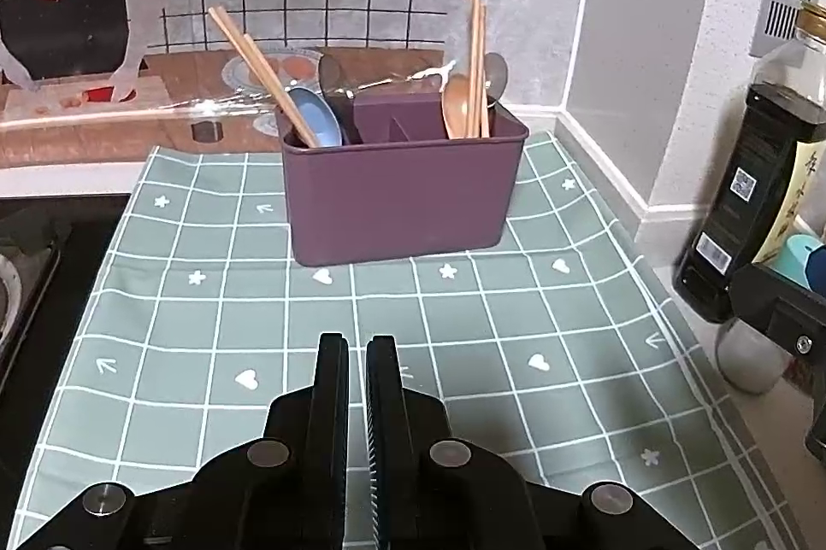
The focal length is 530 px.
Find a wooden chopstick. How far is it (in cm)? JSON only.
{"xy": [246, 48], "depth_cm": 37.7}
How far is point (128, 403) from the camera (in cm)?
29.8
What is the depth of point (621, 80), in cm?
43.5
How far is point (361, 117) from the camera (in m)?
0.430
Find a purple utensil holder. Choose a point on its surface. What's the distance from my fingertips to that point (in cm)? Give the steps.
Where the fingertips would meet: pixel (351, 347), depth ~ 13.1 cm
Purple utensil holder: pixel (413, 190), depth ~ 38.9 cm
Ahead = object depth - fingertip depth = 38.9 - 13.1 = 25.8 cm
Right of the fingertips ~ 4.6 cm
Down from the fingertips ~ -5.0 cm
Straight-line distance = sqrt(ahead**2 + right**2 + down**2) = sqrt(25.8**2 + 4.6**2 + (-5.0)**2) = 26.7 cm
